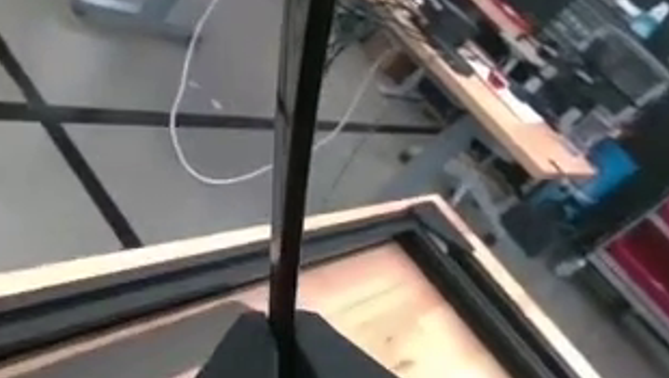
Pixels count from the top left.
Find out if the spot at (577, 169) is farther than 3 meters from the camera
no

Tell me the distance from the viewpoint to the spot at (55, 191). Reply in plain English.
It's roughly 1.72 meters from the lens.

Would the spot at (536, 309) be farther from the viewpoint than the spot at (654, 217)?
no

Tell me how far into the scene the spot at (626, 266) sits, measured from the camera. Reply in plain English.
Somewhere near 4.21 meters.

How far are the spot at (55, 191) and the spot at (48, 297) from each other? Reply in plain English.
It's about 1.58 meters.

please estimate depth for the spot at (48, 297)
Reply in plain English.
Its depth is about 0.26 meters.

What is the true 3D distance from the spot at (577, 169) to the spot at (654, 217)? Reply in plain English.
The distance is about 2.40 meters.

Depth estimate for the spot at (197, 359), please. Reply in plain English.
0.32 meters from the camera.

